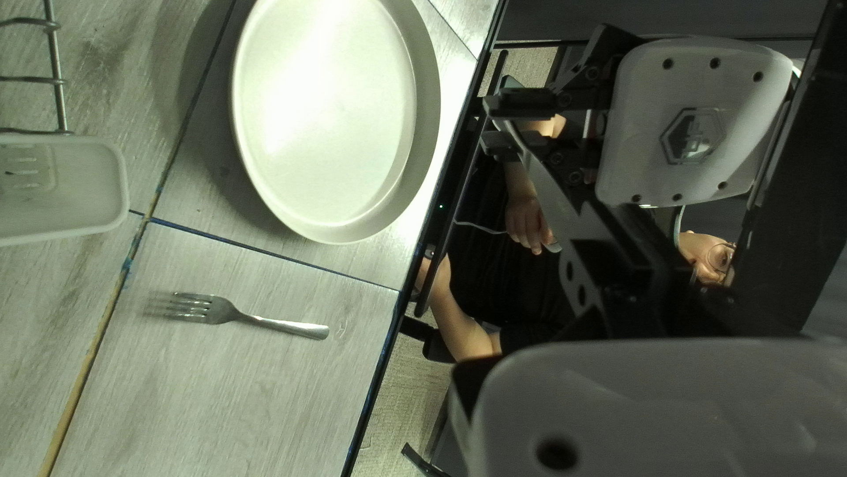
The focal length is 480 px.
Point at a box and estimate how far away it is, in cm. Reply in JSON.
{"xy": [71, 186], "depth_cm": 26.6}
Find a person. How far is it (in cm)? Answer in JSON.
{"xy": [529, 282], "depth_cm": 103.2}
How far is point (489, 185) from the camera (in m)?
1.06
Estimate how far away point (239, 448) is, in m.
0.44
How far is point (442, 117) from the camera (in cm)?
57.8
